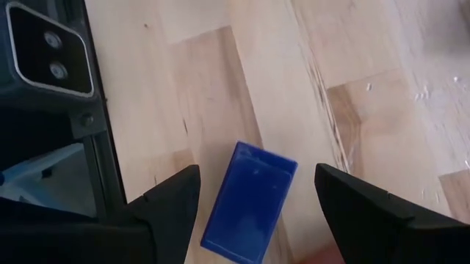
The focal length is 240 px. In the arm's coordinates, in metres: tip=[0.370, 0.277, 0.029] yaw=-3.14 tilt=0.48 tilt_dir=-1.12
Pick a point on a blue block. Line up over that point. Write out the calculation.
Blue block: pixel (250, 202)
Going straight down, the gripper lands at: (267, 168)
Error right in the image ~ -0.009 m
Error up in the image ~ -0.018 m
Image right, in the arm's axes = (cos(yaw), sin(yaw)) = (cos(-3.14), sin(-3.14)) = (-1.000, -0.002)
Image up, in the arm's axes = (-sin(yaw), cos(yaw)) = (0.002, -1.000)
Move = error right * image right + error up * image up = -0.009 * (-1.000, -0.002) + (-0.018) * (0.002, -1.000) = (0.009, 0.018) m
Goal = tip + move = (0.370, 0.277) + (0.009, 0.018) = (0.379, 0.295) m
Length of the move = sqrt(0.009**2 + 0.018**2) = 0.02012 m
Already lined up (within 0.02 m)? 0.02012 >= 0.02, so no
